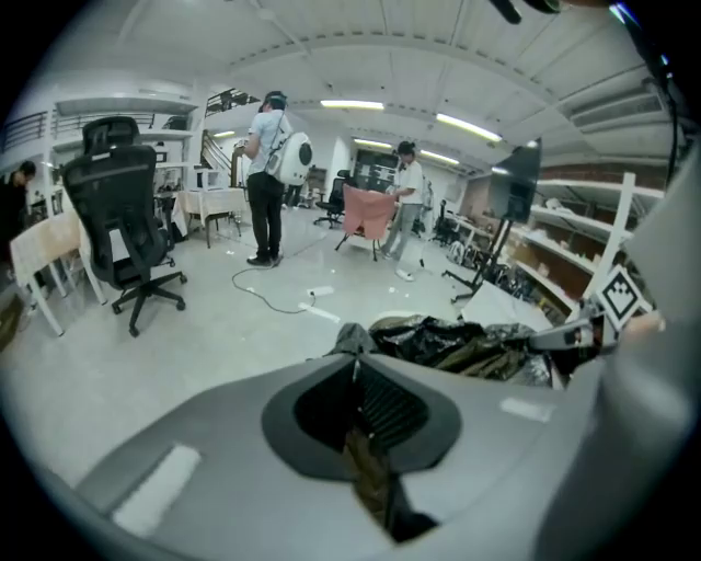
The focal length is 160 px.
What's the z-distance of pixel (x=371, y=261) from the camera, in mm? 2227mm
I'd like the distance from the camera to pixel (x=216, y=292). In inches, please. 43.3in
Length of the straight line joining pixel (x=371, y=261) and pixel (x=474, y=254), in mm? 2645mm
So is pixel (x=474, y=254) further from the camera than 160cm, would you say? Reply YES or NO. YES
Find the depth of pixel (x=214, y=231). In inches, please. 82.5in
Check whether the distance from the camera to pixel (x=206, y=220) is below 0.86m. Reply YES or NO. NO
